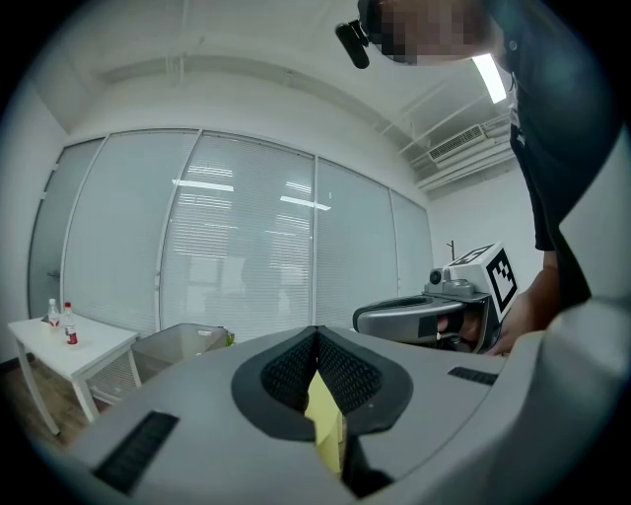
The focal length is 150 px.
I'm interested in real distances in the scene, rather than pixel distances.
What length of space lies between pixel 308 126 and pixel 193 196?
1.370m

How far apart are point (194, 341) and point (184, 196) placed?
0.924m

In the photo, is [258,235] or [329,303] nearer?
[258,235]

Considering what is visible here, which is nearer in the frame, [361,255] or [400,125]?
[361,255]

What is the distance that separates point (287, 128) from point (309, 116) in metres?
0.433

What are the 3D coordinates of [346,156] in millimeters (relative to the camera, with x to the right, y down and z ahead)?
(364, -1129, 1533)

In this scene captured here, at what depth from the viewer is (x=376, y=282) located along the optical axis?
1.438 m

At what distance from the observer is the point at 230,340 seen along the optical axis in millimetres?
694

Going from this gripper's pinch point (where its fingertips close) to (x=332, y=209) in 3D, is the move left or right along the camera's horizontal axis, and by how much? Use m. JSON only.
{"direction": "right", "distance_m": 0.152}

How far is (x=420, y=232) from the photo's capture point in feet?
6.675

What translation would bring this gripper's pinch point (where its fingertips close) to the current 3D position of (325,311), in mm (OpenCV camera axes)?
(78, 411, 1040)

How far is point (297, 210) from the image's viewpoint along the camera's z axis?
1.174 metres

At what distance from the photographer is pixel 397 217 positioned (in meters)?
1.782

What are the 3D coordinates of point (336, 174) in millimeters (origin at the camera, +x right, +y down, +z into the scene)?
(221, -816, 1415)

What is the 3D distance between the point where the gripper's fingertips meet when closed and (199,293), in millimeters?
1028

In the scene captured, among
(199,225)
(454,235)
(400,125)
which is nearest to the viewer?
(199,225)

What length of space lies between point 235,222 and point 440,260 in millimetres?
2911

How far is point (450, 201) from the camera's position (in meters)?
2.060

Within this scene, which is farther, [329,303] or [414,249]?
[414,249]

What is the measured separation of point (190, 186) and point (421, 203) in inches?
122.77

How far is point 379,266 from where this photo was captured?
1.484 m

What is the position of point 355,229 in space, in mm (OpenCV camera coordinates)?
(391, -235, 1409)

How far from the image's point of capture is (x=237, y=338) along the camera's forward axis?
84.8cm

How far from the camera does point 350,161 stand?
154.8cm

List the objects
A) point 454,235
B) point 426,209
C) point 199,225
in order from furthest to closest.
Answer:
point 426,209, point 454,235, point 199,225

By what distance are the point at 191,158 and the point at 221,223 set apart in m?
0.621

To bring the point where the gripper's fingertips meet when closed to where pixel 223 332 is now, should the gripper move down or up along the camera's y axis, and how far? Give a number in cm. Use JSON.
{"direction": "down", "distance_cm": 31.6}
